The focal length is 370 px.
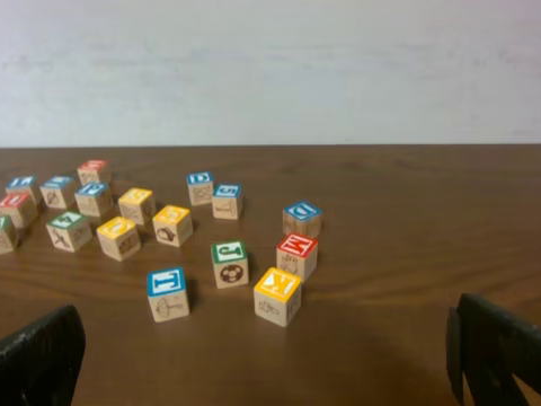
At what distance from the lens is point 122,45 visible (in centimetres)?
54.4

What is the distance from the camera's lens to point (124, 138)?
24.44 inches

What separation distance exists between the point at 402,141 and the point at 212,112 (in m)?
0.32

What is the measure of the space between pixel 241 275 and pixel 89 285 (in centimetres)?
14.6

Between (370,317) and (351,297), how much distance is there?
26 millimetres

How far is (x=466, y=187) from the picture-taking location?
49.1cm

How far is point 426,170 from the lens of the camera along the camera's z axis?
534 millimetres

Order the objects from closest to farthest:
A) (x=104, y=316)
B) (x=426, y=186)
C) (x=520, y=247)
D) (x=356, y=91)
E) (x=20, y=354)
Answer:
(x=20, y=354) < (x=104, y=316) < (x=520, y=247) < (x=426, y=186) < (x=356, y=91)

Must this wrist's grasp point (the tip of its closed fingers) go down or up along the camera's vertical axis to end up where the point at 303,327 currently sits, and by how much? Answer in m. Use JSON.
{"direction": "down", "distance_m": 0.067}

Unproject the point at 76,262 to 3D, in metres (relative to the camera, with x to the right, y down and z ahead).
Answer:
(-0.201, 0.061, 0.371)

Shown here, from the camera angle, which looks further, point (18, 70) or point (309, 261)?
point (18, 70)

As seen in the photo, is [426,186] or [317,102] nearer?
[426,186]

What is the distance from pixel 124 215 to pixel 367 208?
292 millimetres

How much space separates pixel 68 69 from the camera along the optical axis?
1.850ft

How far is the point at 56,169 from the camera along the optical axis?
0.56m

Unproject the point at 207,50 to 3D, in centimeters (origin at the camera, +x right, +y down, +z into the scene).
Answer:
(-9.4, -22.9, 54.3)

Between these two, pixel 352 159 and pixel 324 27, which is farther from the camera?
pixel 352 159

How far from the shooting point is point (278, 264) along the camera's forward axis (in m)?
0.34

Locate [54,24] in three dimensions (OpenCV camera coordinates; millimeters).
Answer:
(-322, -267, 531)

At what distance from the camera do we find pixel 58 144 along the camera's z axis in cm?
63.2

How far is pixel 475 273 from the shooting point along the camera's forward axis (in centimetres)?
35.1

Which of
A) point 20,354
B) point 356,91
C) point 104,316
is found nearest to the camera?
point 20,354

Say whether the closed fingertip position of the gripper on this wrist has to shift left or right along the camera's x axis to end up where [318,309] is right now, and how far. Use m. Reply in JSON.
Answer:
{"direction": "right", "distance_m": 0.044}

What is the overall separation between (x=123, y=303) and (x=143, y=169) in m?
0.28

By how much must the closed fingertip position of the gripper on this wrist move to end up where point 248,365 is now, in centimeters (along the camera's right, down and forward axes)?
(-1.3, 8.6, 17.5)

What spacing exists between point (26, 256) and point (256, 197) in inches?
10.52

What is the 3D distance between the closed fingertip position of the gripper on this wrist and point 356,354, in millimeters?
211
